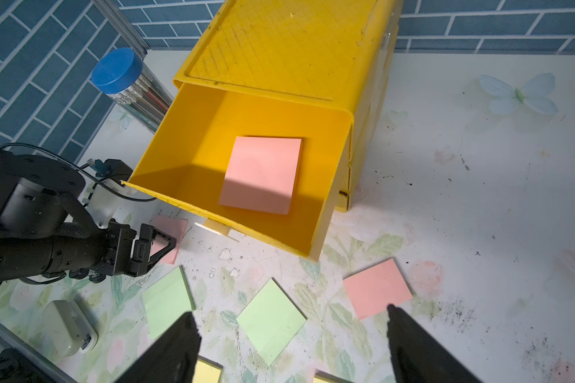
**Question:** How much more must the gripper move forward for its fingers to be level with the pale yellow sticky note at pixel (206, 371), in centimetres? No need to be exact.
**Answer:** Roughly 12 cm

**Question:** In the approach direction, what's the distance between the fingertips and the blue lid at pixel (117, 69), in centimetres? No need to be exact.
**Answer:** Roughly 27 cm

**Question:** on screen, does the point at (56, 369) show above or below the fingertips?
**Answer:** Below

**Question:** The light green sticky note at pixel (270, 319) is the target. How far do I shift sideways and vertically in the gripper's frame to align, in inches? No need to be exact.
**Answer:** 1 in to the left, 9 in down

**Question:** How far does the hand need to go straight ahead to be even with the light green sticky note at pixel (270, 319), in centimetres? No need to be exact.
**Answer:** Roughly 15 cm

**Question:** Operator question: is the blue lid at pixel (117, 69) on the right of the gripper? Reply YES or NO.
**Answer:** NO

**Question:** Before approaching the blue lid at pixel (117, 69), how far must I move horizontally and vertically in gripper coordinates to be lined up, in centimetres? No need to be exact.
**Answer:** 23 cm to the left, 9 cm up

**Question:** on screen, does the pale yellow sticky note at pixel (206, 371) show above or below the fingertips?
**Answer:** Below

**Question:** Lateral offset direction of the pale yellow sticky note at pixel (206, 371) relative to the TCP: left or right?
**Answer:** Left

